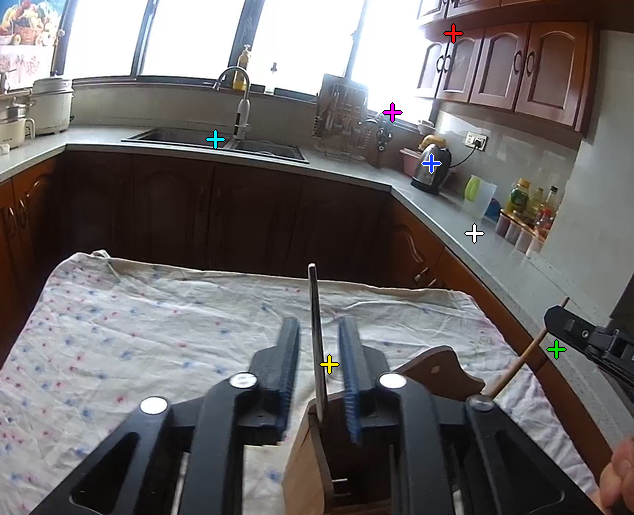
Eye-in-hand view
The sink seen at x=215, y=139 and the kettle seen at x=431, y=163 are 103.4 cm apart.
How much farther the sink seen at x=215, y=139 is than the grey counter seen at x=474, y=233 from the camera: 42.8 cm.
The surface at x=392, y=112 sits 170.7 cm from the camera.
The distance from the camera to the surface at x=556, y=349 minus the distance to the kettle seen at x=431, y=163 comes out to -82.4 cm.
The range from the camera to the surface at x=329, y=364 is 35.6 cm.
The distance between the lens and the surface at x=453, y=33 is 108.9 cm.
